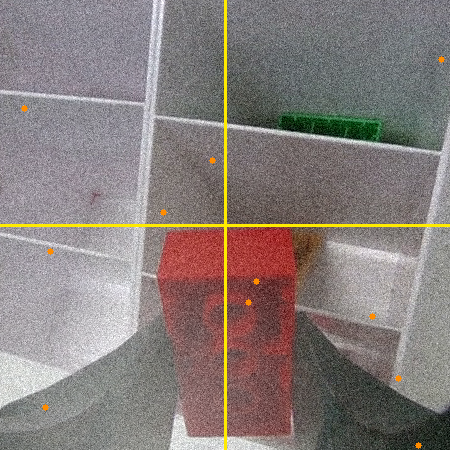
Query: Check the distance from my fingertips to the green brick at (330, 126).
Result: 11.6 centimeters
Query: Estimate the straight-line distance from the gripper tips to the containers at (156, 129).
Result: 7.1 centimeters
